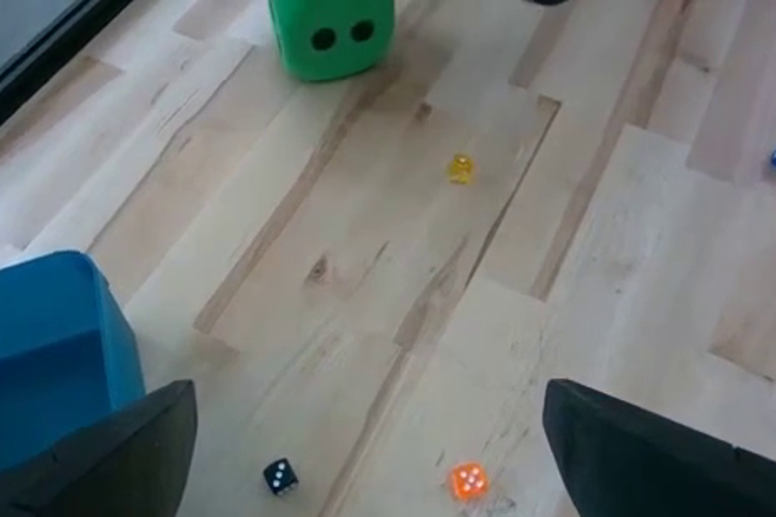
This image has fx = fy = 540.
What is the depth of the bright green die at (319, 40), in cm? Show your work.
Physical span ≈ 8.1 cm
Opposite edges: (277, 40), (391, 40)
Span in the image = 391 - 277 = 114 px
Distance from the camera = focal length · physical span / span in the image = 540 · 8.1 / 114 = 38.4 cm
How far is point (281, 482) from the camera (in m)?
0.270
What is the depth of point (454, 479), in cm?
26.9
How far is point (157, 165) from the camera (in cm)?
37.6
